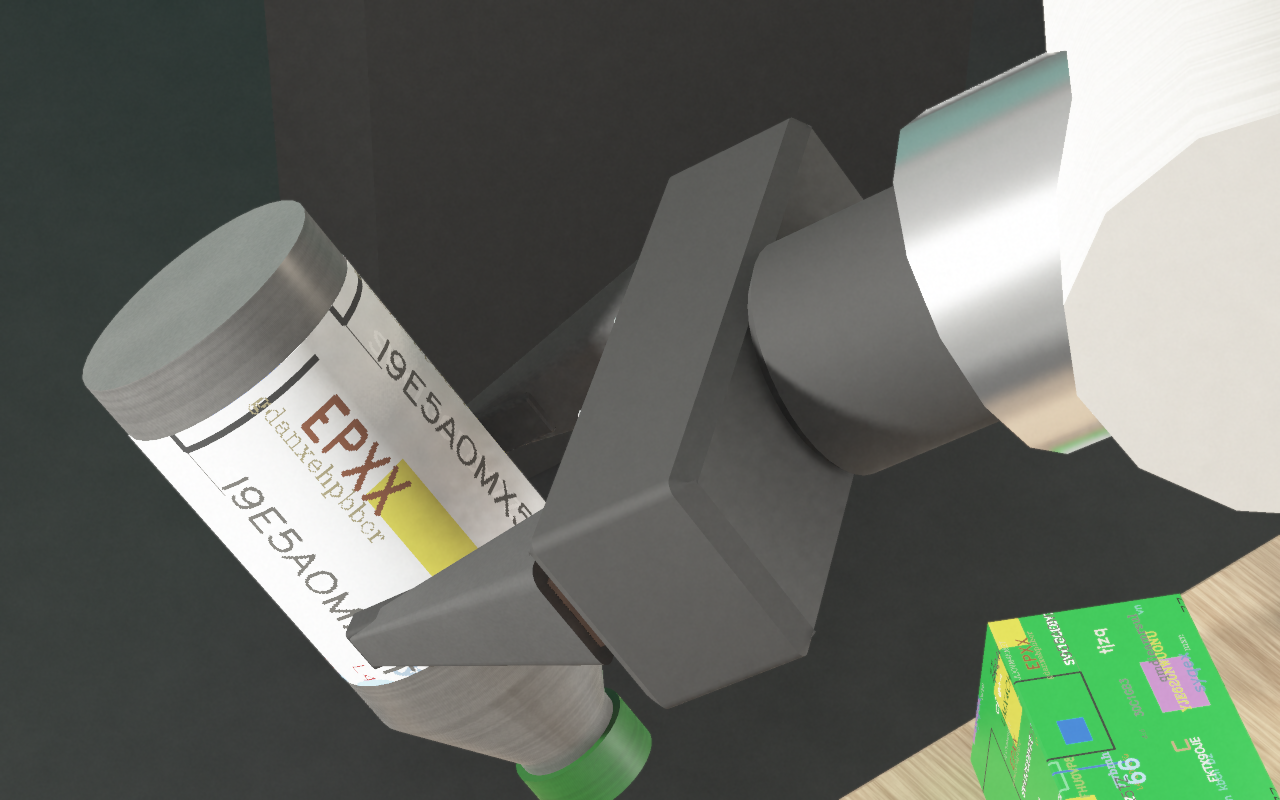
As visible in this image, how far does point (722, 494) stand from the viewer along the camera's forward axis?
592mm

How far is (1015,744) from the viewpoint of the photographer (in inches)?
40.36

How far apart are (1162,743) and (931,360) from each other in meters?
0.426

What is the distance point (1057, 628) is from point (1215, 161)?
524mm

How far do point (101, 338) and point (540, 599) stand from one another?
0.131 meters

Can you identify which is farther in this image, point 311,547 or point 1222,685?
point 1222,685

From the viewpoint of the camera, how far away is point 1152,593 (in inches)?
95.97

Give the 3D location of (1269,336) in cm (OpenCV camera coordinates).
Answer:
(11.3, -1.1, 55.1)

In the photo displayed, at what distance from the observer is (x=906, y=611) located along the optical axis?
7.936 feet

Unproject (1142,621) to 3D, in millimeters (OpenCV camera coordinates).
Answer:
(170, 75, 1039)

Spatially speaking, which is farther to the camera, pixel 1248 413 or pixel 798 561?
pixel 798 561

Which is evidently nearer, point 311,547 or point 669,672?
point 669,672

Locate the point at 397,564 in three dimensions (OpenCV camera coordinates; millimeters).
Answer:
(-53, 36, 667)

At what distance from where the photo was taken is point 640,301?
0.659 metres

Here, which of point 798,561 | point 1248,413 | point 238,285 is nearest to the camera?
point 1248,413

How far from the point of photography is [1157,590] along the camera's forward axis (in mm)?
2440

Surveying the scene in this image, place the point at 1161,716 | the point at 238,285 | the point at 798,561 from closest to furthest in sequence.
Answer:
the point at 798,561 < the point at 238,285 < the point at 1161,716

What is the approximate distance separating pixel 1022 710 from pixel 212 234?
41.2 centimetres

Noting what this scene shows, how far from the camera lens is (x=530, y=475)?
252.0cm

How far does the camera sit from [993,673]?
1.040 metres

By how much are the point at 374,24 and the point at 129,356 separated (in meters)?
1.491

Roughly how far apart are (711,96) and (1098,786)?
1.465m

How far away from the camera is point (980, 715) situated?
106.3cm
